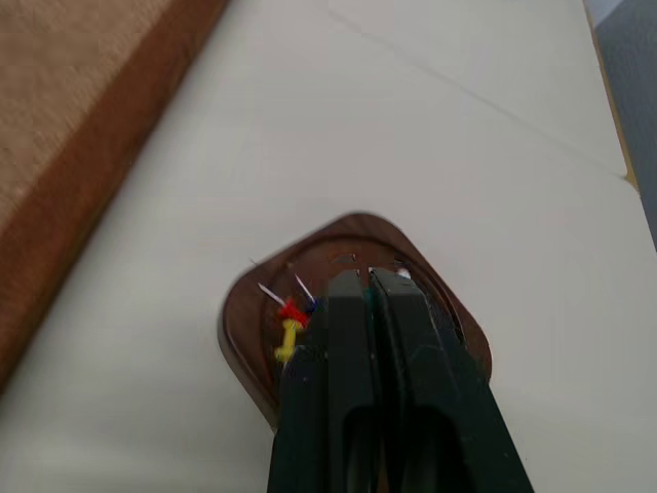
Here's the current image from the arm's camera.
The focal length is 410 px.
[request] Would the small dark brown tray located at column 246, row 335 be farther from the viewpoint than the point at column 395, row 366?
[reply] Yes
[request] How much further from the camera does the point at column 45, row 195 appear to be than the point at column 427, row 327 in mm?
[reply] About 61 mm
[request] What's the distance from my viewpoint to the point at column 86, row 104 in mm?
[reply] About 152 mm
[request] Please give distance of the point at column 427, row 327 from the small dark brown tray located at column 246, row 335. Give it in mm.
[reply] About 77 mm
